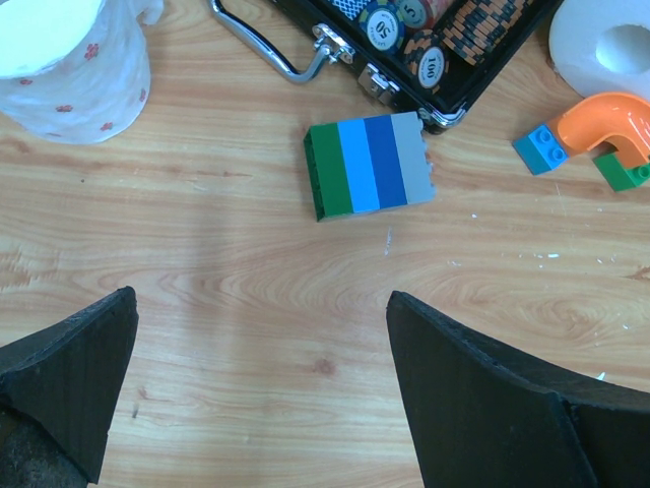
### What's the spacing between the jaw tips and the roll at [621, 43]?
roughly 329 mm

